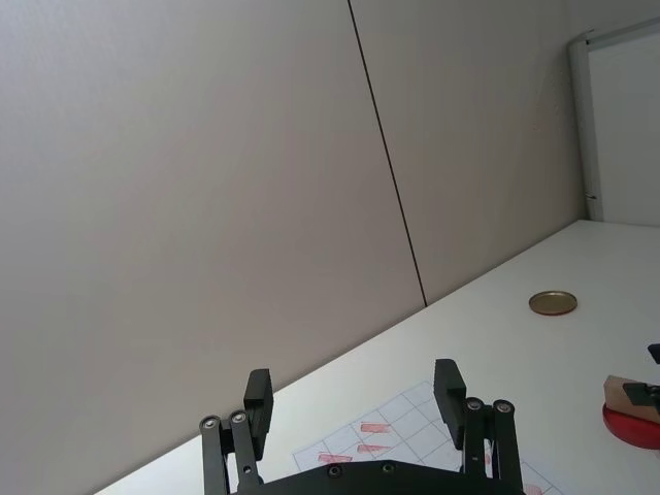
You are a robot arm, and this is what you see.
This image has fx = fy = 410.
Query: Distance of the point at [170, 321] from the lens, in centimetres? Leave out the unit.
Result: 50.2
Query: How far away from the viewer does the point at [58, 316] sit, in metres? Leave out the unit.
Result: 0.445
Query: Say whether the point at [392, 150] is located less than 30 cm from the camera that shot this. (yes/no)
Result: No
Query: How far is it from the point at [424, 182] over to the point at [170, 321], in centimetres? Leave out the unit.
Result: 42.9
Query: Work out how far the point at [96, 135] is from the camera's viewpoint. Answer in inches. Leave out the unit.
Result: 17.4
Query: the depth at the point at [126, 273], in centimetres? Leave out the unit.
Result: 47.3
